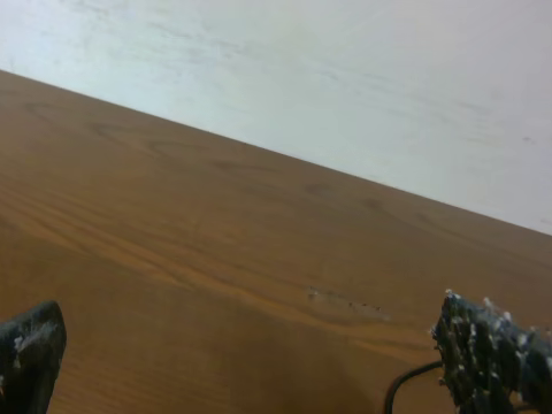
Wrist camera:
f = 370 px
Prompt: i need the depth for the surface at (16, 44)
No need to be exact.
Response: 59 cm

Prompt: 70 cm: is the surface at (339, 59) farther than that from the camera? (yes/no)
Response: no

Prompt: Report the depth value at the surface at (51, 54). No need to be exact.
Response: 59 cm

Prompt: Please give distance of the surface at (339, 59) from the surface at (33, 105). No need to be exact.
Response: 46 cm

Prompt: Say how far the surface at (185, 116) is from the surface at (493, 56). No need to be exact.
Response: 45 cm

Prompt: The surface at (489, 215) is how far from the camera? No need to be exact.
Response: 63 cm

